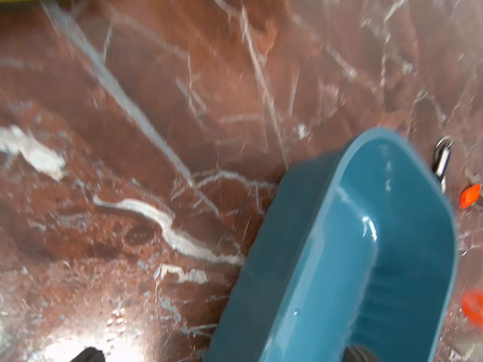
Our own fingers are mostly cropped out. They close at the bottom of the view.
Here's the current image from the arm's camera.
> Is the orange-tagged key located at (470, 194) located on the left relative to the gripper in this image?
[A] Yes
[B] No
B
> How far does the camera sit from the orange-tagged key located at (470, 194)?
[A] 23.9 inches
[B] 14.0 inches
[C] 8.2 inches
B
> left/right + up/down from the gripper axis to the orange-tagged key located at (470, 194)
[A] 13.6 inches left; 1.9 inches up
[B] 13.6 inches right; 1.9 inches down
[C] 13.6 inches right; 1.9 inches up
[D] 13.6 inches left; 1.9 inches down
B
